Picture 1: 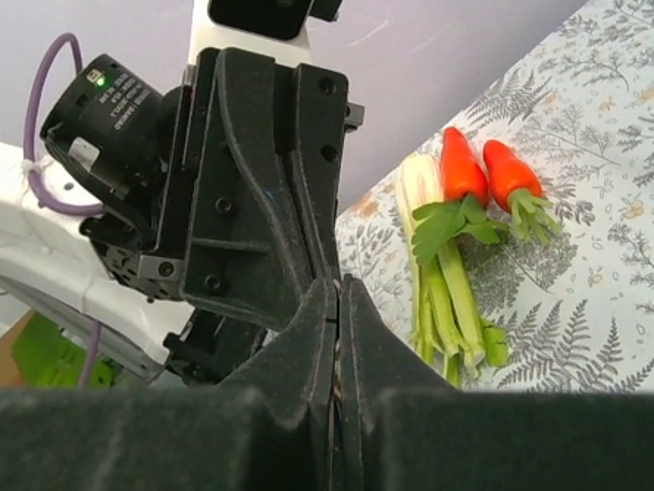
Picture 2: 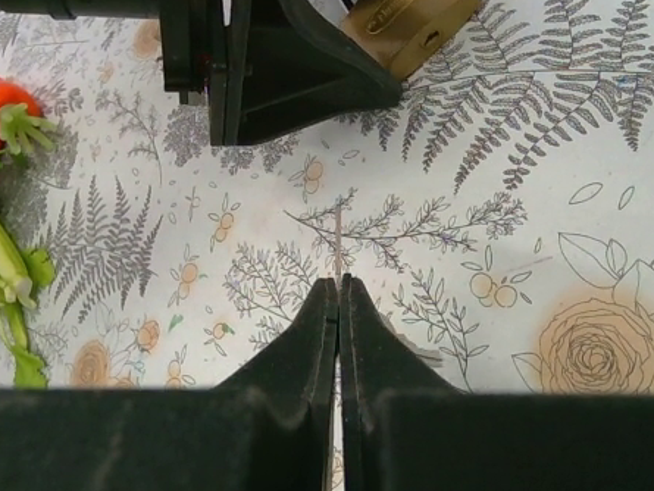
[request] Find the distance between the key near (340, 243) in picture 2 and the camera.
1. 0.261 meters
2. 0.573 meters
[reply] 1
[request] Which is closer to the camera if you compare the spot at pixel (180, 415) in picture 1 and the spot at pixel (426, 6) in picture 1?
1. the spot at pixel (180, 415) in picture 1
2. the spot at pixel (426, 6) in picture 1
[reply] 1
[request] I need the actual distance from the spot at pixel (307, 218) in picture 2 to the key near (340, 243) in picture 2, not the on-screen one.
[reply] 0.025 meters
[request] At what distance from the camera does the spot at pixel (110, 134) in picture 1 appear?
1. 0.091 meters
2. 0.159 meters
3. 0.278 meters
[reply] 3
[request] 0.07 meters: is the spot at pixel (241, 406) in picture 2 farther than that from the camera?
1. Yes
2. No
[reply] 2
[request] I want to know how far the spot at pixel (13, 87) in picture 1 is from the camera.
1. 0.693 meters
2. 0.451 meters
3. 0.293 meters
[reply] 1
